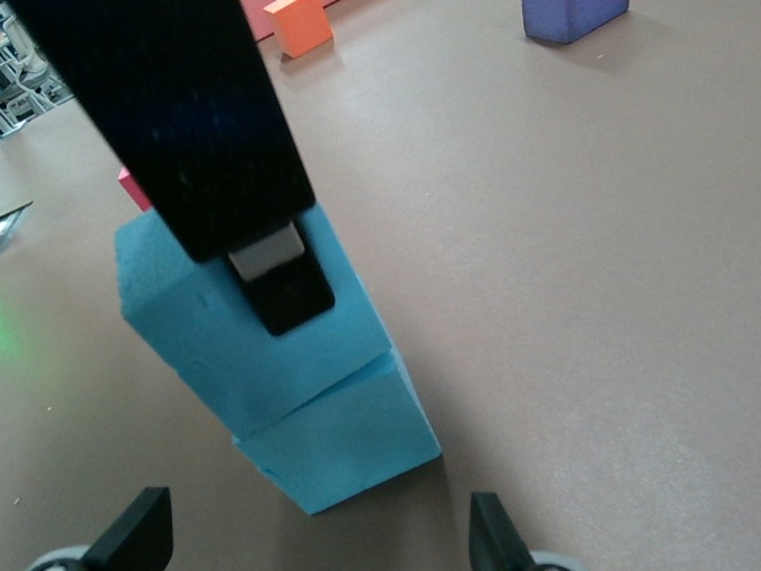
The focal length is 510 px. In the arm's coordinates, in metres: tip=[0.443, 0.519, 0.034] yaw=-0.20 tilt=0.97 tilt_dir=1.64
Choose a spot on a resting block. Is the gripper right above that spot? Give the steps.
Resting block: pixel (555, 20)
Where the gripper would land: (373, 550)
Error right in the image ≈ 0.182 m
Error up in the image ≈ 0.381 m
Image right, in the arm's axes = (cos(yaw), sin(yaw)) = (cos(-0.20), sin(-0.20)) = (0.980, -0.199)
Image up, in the arm's axes = (-sin(yaw), cos(yaw)) = (0.199, 0.980)
Move = error right · image right + error up · image up = 0.182 · (0.980, -0.199) + 0.381 · (0.199, 0.980) = (0.254, 0.337) m
Target = tip + move = (0.443, 0.519) + (0.254, 0.337) = (0.697, 0.856) m
Distance to move = √(0.254² + 0.337²) = 0.422 m
Lined up (within 0.02 m)? 0.422 ≥ 0.02, so no
